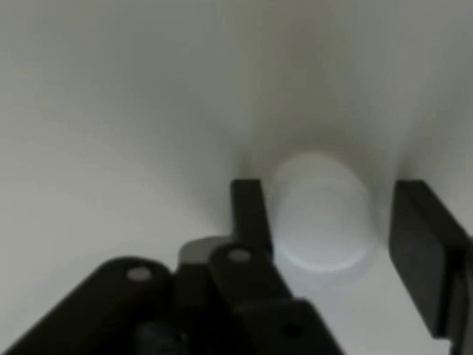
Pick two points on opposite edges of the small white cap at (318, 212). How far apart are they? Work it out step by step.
Actual span ~ 3.4 cm
Endpoints: (298, 152), (341, 279)
Span in pixels = sqrt((341 - 298)**2 + (279 - 152)**2) = 134 px
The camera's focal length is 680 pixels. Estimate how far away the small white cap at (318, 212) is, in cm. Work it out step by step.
Distance from the camera = focal length * actual span / span in pixels = 680 * 3.4 / 134 = 17.3 cm
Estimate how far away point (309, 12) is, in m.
0.16
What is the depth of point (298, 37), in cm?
16.0
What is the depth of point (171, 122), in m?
0.17
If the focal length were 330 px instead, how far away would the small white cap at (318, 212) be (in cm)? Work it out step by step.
Distance from the camera = focal length * actual span / span in pixels = 330 * 3.4 / 134 = 8.4 cm
